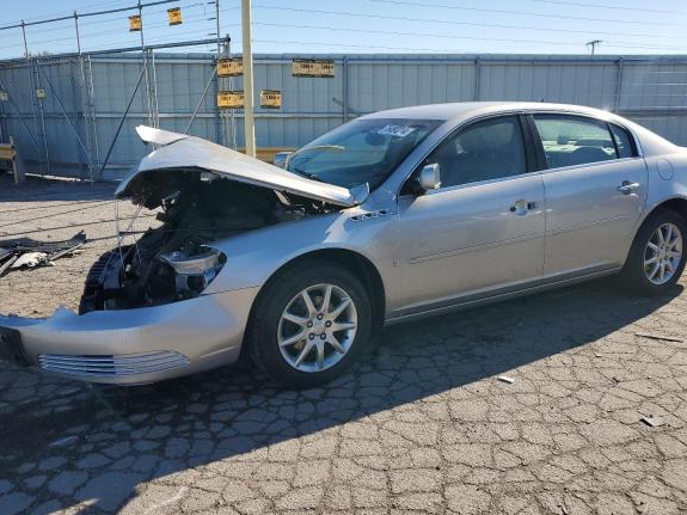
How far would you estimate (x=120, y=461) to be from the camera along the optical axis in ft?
9.92

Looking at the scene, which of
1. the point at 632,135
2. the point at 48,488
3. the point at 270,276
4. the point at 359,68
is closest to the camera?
the point at 48,488

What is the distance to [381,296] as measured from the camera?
3938 millimetres

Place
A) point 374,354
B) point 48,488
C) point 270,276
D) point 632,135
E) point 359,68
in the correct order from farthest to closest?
1. point 359,68
2. point 632,135
3. point 374,354
4. point 270,276
5. point 48,488

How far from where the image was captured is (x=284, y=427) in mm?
3318

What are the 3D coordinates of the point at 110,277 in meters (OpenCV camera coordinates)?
(-1.48, 0.13, 4.05)

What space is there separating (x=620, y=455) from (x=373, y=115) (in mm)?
3181

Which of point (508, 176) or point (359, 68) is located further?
point (359, 68)

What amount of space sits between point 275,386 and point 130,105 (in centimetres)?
1145

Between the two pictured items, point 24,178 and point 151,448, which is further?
point 24,178

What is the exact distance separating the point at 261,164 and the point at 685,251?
372 centimetres

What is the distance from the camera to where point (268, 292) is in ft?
11.6

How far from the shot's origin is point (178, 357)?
333 cm

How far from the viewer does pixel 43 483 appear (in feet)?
9.39

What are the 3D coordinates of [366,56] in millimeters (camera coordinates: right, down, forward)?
(480, -4231, 13335)

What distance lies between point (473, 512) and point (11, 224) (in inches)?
347

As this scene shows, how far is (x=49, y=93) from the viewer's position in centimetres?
1514

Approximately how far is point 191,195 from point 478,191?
6.15ft

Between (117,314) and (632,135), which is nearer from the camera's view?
(117,314)

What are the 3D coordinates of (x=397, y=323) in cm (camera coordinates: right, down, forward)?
(35, 43, 410)

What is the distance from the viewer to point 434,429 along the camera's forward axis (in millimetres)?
3255

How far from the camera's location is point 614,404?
11.5 ft

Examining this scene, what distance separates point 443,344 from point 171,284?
1.90m
